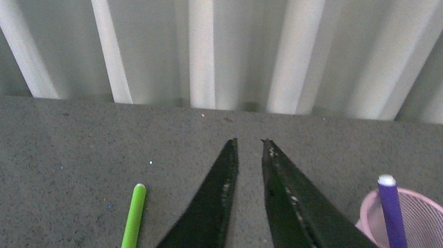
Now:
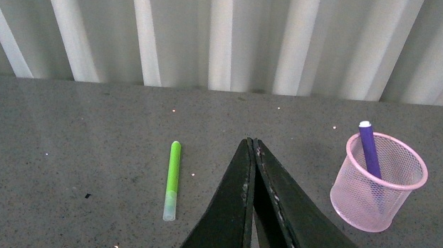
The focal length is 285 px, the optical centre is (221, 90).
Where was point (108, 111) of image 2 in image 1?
[64, 138]
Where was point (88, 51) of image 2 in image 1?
[42, 63]
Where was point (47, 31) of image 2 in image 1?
out of view
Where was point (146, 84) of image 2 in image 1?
[115, 100]
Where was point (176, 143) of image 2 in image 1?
[141, 186]
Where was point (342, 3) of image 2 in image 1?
[352, 3]
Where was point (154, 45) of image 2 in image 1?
[119, 56]
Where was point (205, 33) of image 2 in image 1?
[184, 40]
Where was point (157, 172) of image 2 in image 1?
[110, 230]
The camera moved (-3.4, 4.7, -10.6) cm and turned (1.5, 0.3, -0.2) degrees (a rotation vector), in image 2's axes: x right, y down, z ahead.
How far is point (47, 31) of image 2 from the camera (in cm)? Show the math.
In image 1: out of view, so can't triangulate
Depth ≈ 61.2 cm
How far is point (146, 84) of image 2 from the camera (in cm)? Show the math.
In image 1: (115, 100)
Lens distortion: small
With the camera's turn undone = (115, 100) rotated by (-1.5, -0.3, 0.2) degrees = (113, 107)
Parallax in x = 113 - 146 = -33 px
Pixels from centre = 113 - 221 = -108 px
Depth = (focal length · move right - pixels from centre · move ahead) / parallax = (285 · (-3.4) - (-108) · (-10.6)) / (-33) = (-969 - 1144.8) / (-33) = -2113.8 / (-33) = 64.1 cm
